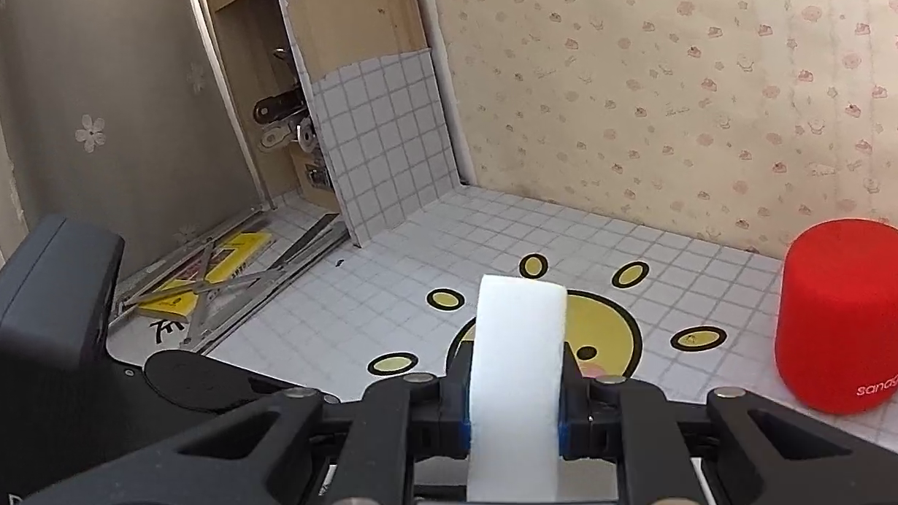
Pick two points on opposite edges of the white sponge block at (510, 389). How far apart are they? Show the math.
Physical size ≈ 1.8 cm
Opposite edges: (469, 387), (559, 392)
Size in the image = sqrt((559 - 469)^2 + (392 - 387)^2) = 90 px
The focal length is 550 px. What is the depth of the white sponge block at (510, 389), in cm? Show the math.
Distance from the camera = focal length * physical size / size in the image = 550 * 1.8 / 90 = 11.0 cm
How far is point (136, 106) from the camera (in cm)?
46.3
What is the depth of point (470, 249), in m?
0.452
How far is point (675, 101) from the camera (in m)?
0.367
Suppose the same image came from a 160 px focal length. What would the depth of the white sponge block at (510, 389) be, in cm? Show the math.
Distance from the camera = focal length * physical size / size in the image = 160 * 1.8 / 90 = 3.2 cm
